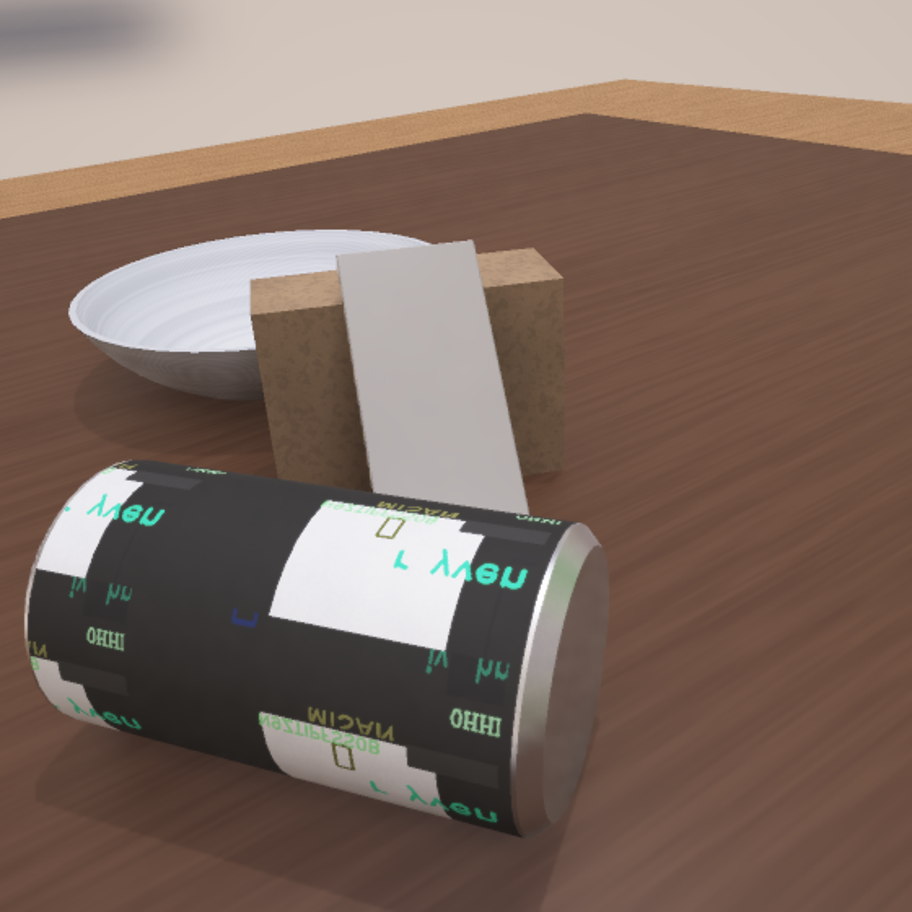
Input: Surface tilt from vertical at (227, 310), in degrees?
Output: 53
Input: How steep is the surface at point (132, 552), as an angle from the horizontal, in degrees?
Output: 32
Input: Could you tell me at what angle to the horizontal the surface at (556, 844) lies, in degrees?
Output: 0
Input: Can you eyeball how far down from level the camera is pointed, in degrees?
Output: 28
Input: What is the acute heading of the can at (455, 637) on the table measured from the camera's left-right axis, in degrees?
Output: 20
